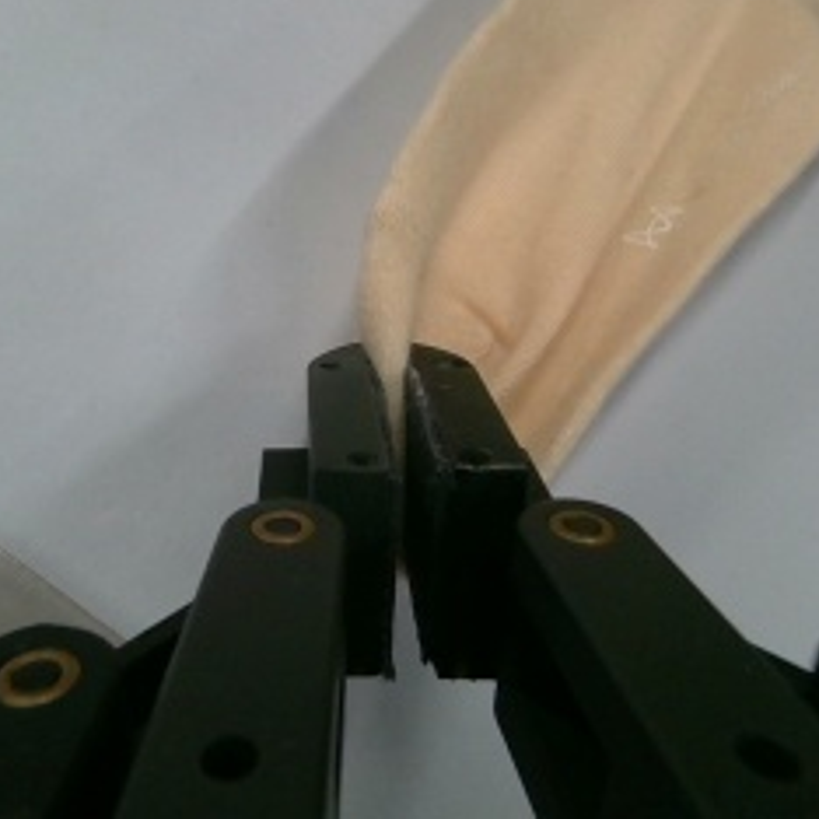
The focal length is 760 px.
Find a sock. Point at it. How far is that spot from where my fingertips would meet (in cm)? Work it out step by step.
Where the fingertips would meet: at (377, 442), depth ≈ 11.2 cm
Sock: at (645, 96), depth ≈ 14.2 cm
Ahead = object depth - fingertip depth = 14.2 - 11.2 = 3.0 cm
Right of the fingertips ≈ 5.3 cm
Down from the fingertips ≈ -6.3 cm
Total distance = sqrt(ahead^2 + right^2 + down^2) = sqrt(3.0^2 + 5.3^2 + (-6.3)^2) = 8.8 cm
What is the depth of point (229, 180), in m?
0.123
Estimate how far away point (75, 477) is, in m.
0.102
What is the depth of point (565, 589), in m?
0.061
